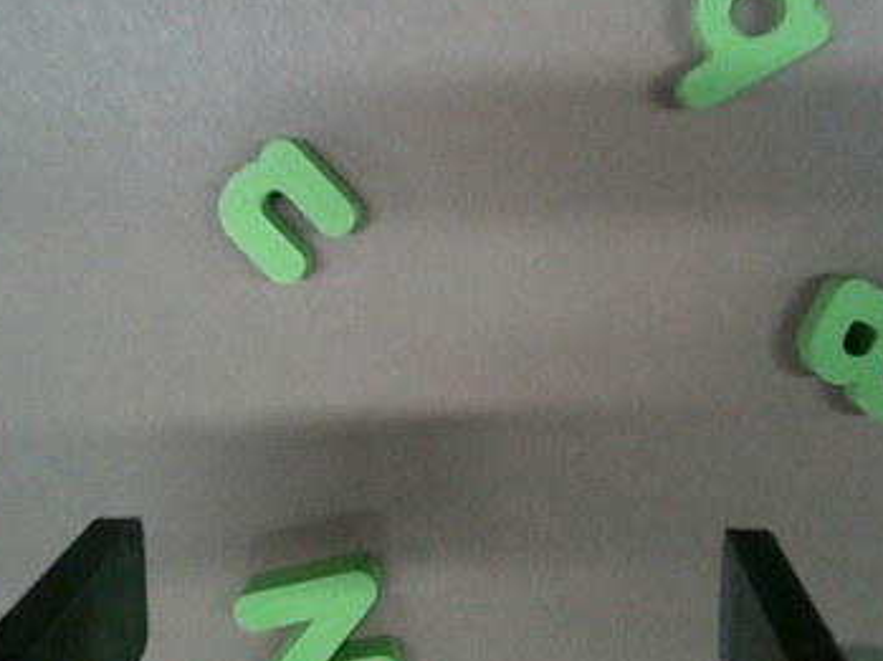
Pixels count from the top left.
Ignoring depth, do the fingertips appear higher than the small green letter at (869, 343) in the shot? no
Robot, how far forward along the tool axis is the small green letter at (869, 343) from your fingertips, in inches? 1.9 inches
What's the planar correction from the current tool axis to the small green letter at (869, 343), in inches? 3.5 inches to the right; 1.1 inches up
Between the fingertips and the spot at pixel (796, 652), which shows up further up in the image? the fingertips
